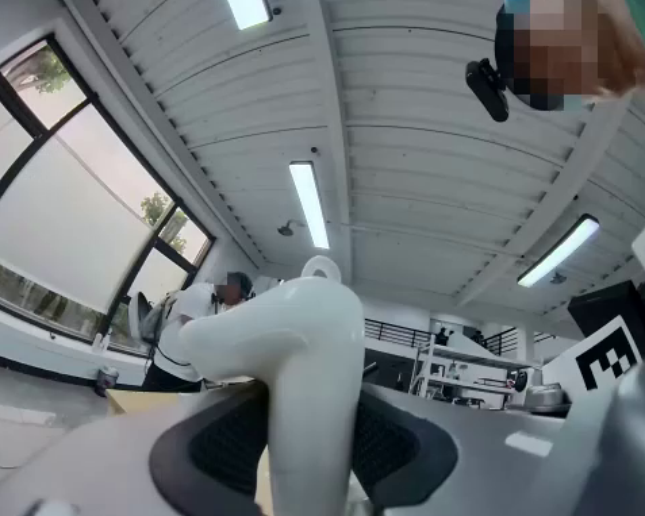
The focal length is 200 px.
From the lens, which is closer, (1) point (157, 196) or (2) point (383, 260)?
(1) point (157, 196)

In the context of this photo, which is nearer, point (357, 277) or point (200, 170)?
point (200, 170)

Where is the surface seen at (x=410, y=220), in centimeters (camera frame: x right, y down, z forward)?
(96.3, -41.7, 218.5)

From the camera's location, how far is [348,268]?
9.957ft

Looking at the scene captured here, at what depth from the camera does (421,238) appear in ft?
7.710

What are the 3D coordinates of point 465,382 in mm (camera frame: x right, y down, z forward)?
(1942, 1568, 2130)

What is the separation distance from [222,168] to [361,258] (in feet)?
7.401

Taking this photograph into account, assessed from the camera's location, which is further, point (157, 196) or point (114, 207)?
point (157, 196)

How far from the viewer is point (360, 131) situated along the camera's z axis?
4.966 feet

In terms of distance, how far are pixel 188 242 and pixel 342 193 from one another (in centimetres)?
220.4

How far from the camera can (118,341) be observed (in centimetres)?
153.9

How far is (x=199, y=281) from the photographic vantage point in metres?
2.639

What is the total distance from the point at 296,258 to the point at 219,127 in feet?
7.907

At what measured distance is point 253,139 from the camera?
1.753 metres

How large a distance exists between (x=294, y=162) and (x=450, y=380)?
307.5cm

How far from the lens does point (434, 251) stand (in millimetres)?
2474

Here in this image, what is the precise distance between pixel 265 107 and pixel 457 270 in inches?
116.42

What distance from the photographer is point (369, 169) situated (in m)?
1.799

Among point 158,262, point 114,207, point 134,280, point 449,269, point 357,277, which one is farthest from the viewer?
point 357,277

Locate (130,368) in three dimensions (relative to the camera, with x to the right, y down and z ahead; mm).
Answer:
(-2150, 1205, 1487)

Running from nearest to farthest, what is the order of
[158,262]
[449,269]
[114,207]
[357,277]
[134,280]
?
1. [114,207]
2. [134,280]
3. [158,262]
4. [449,269]
5. [357,277]

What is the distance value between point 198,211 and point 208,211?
0.148 meters

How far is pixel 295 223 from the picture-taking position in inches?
108.67
